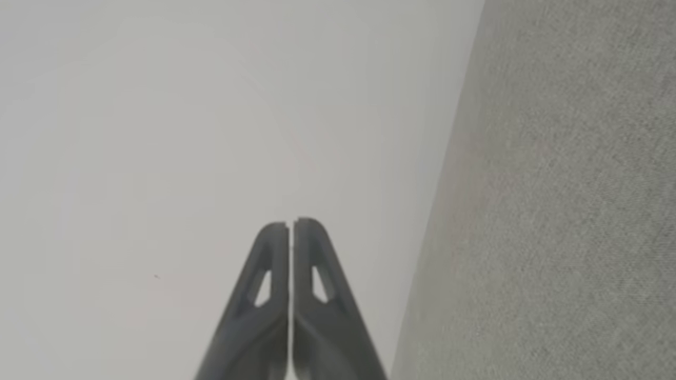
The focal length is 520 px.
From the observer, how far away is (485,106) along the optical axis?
35.1 cm

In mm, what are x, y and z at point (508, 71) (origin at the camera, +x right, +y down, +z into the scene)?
(102, -72, 318)

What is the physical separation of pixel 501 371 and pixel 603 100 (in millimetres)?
166

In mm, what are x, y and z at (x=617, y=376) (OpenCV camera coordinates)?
(106, 71, 214)

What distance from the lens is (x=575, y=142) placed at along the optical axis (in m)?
0.242

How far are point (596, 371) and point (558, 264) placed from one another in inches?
1.87

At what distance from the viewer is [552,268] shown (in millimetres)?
258

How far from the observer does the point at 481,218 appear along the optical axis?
0.349m

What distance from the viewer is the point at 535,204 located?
0.275m

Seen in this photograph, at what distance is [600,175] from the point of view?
0.732 ft

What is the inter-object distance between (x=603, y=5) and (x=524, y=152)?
0.290 ft

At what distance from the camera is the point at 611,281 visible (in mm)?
216

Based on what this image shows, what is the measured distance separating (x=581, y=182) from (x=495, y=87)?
118mm

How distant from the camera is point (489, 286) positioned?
33.0cm

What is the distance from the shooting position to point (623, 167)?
0.209 metres

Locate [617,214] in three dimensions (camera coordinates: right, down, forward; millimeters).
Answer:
(108, 9, 213)
